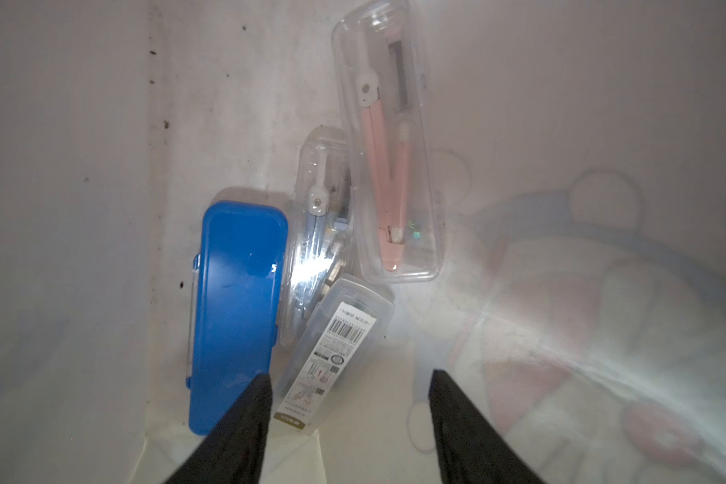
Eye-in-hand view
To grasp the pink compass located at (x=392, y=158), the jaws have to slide right.
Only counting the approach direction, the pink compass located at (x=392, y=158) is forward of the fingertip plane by 9.9 cm.
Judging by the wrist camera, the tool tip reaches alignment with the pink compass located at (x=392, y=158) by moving up.
